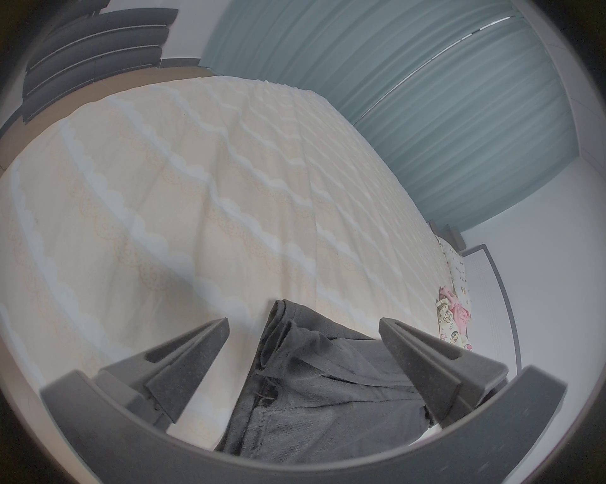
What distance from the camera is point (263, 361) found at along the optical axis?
106 mm

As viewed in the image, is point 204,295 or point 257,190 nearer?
point 204,295

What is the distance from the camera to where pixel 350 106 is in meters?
1.059

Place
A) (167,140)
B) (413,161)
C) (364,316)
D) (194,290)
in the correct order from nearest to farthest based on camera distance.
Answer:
1. (194,290)
2. (167,140)
3. (364,316)
4. (413,161)

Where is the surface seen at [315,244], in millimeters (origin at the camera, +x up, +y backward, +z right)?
(-3, -202, 16)

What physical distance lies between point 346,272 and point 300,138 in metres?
0.293

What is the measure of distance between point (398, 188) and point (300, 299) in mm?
993

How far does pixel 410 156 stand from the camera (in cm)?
119.3

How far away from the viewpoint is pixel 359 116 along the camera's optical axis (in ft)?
3.611

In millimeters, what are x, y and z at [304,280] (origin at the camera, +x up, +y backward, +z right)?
(-40, -170, 2)

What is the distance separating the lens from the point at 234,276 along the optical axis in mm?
130

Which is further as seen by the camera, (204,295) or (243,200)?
(243,200)

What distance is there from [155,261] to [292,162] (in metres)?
0.236

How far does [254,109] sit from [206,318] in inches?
14.41

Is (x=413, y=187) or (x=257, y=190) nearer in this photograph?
(x=257, y=190)

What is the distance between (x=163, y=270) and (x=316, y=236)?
168 mm

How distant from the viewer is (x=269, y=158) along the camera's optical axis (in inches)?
8.98

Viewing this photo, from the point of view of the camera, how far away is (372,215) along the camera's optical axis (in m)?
0.371

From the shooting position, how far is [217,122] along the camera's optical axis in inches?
7.38

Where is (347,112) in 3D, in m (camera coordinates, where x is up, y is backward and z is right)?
(1.072, -1.101, 0.374)

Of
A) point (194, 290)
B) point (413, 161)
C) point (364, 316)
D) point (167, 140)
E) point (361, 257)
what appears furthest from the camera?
point (413, 161)

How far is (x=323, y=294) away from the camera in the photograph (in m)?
0.183

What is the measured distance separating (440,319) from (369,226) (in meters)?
0.496
